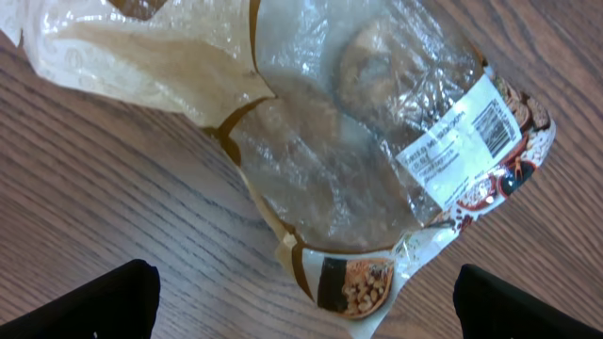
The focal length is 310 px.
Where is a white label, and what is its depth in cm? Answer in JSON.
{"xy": [474, 137], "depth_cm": 12.7}
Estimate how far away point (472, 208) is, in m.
0.149
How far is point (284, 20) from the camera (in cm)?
11.8
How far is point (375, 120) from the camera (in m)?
0.127
